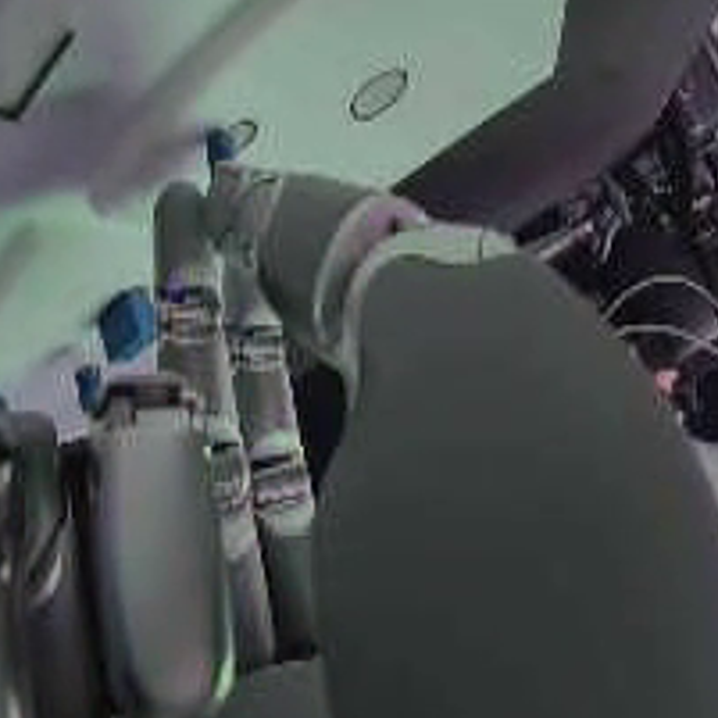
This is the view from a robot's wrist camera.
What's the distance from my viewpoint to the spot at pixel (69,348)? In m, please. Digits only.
0.198
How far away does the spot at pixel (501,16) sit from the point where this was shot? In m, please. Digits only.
0.157
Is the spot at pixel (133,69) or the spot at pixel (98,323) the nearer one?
spot at pixel (133,69)
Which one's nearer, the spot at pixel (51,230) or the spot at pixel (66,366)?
spot at pixel (51,230)
